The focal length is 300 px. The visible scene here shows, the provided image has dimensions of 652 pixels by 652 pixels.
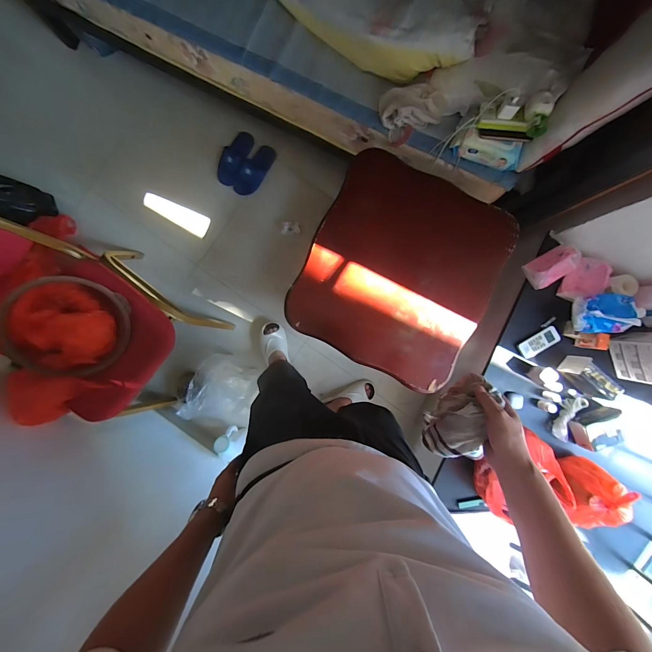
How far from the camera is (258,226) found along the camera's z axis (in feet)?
4.498

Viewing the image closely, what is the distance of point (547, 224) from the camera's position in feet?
3.292

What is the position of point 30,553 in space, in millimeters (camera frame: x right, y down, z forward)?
(-670, 516, 682)

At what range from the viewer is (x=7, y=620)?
0.618 meters

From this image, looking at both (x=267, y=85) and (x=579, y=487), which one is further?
(x=267, y=85)

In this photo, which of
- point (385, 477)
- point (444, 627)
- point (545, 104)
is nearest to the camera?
point (444, 627)

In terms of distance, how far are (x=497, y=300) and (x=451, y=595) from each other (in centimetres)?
106.1

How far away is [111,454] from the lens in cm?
93.6

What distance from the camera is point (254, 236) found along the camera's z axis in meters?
1.379

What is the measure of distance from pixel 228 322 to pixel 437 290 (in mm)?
917

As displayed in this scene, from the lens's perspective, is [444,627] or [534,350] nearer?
[444,627]

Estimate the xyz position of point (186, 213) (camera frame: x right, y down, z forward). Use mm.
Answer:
(-635, -509, 1366)

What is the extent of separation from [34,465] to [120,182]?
1.178m

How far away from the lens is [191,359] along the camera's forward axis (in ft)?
4.362

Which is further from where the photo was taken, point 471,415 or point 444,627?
point 471,415

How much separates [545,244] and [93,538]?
5.292 feet

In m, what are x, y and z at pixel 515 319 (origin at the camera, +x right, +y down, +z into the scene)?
(0.637, -0.023, 1.010)

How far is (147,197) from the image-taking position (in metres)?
1.358

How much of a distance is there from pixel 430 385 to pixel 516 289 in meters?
0.484

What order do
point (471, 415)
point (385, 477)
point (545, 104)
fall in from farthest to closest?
point (545, 104) → point (471, 415) → point (385, 477)

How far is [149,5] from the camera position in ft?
3.095

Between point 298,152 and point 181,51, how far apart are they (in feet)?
1.669

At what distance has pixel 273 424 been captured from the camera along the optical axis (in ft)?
2.012
